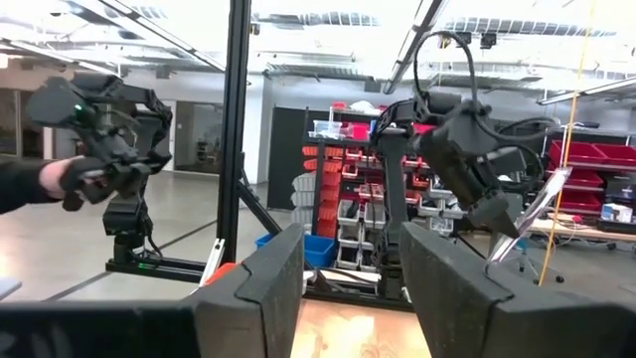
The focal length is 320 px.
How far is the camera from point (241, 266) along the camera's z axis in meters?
0.07

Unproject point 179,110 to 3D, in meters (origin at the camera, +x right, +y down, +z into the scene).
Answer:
(-2.276, -1.125, 5.173)

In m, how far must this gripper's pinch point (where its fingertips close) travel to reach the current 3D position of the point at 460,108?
0.39

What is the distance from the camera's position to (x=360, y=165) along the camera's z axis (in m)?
2.38

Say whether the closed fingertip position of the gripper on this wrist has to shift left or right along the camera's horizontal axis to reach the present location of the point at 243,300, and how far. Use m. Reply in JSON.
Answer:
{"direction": "left", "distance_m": 0.024}

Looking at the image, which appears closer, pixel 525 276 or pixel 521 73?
pixel 525 276

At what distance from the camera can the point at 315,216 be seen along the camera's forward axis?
2.73 meters

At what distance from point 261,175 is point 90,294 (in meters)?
3.30

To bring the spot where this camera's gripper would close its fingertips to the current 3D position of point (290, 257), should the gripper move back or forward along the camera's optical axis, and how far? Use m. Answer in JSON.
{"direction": "back", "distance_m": 0.031}

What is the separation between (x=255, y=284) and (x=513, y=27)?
179.25 inches

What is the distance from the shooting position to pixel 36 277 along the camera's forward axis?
7.865 ft

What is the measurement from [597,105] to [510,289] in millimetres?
5888

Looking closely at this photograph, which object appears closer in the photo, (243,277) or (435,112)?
(243,277)

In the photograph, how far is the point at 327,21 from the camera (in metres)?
3.65

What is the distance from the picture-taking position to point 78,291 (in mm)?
2244

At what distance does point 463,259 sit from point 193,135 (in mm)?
5568

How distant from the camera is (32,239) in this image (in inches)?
123.68

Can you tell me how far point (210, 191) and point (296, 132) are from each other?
67.30 inches

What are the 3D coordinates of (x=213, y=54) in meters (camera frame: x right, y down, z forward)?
(-1.592, -1.885, 4.765)

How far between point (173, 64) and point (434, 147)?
5.52 m

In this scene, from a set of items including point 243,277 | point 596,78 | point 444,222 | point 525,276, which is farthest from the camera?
point 596,78

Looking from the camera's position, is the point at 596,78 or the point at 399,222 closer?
the point at 399,222

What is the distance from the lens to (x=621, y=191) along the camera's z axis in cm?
340.3

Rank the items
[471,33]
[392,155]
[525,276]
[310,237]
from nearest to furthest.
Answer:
[392,155] → [310,237] → [525,276] → [471,33]

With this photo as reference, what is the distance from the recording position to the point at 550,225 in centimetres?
203.9

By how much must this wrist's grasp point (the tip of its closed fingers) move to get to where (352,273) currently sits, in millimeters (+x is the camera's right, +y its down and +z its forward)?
(71, 216, 690)

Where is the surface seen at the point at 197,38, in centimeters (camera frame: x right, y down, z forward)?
(-169.2, -196.2, 439.6)
